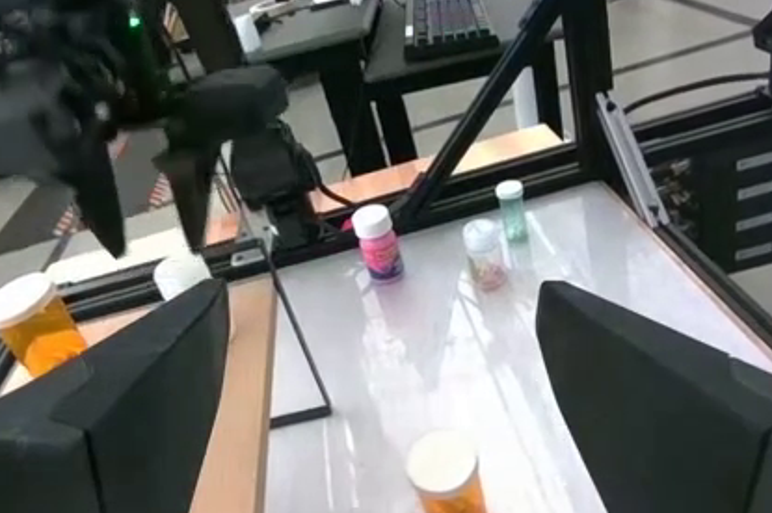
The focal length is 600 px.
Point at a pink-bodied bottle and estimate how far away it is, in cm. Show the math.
Position in the image: (372, 216)
Edge pixels: (367, 207), (388, 281)
Span in pixels = √((388 - 367)² + (281 - 207)²) = 77 px
Real span ≈ 8.1 cm
Depth = focal length × real span / span in pixels = 600 × 8.1 / 77 = 63.1 cm
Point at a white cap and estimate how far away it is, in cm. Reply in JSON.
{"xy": [25, 294], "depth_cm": 38.2}
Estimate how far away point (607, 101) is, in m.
0.63
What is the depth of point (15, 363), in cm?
71.0
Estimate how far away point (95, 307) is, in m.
0.74
